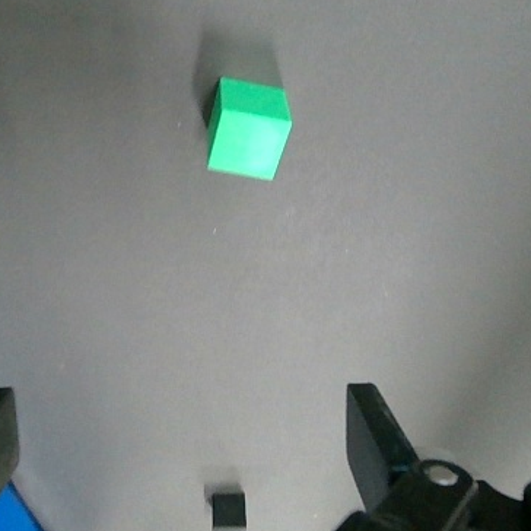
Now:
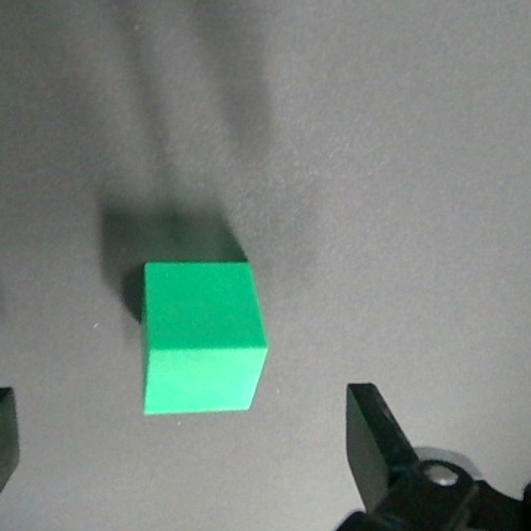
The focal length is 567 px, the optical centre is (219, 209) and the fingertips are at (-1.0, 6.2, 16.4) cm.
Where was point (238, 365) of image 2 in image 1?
[271, 134]
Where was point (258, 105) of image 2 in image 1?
out of view
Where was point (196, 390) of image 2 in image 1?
[242, 151]
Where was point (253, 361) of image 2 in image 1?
[280, 133]
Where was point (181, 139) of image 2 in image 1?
out of view
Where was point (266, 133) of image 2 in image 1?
out of view
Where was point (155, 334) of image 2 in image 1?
[225, 104]
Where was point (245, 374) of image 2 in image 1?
[274, 144]
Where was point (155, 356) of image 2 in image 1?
[222, 115]
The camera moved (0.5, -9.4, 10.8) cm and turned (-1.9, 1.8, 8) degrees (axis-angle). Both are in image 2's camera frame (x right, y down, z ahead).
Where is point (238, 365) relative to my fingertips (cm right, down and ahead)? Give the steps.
Same point in image 1: (271, 134)
Lens distortion: small
Corrected for the turn = (271, 134) rotated by (1.9, -1.8, -8) degrees = (241, 110)
Parallax in y = 110 - 365 = -255 px
Pixels from centre = 110 - 209 = -99 px
Depth = (focal length * move down - pixels from centre * move ahead) / parallax = (567 * (-9.4) - (-99) * 10.8) / (-255) = (-5329.8 - (-1069.2)) / (-255) = -4260.6 / (-255) = 16.7 cm
Right of the camera = (x - centre x) * depth / focal length = (238 - 219) * 16.7 / 567 = 0.6 cm
Down from the camera = (y - centre y) * depth / focal length = (365 - 209) * 16.7 / 567 = 4.6 cm
Offset = (right, down, depth) - fingertips = (0.6, 4.6, 16.7) - (-1.0, 6.2, 16.4) = (1.6, -1.6, 0.3) cm
Between the fingers? maybe
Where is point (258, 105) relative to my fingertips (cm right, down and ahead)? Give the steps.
Same point in image 1: out of view, so can't triangulate
Depth by eye ≈ 14.8 cm
Right of the camera = (x - centre x) * depth / focal length = (258 - 219) * 14.8 / 567 = 1.0 cm
Down from the camera = (y - centre y) * depth / focal length = (105 - 209) * 14.8 / 567 = -2.7 cm
Offset = (right, down, depth) - fingertips = (1.0, -2.7, 14.8) - (-1.0, 6.2, 16.4) = (2.0, -8.9, -1.6) cm
Between the fingers? no
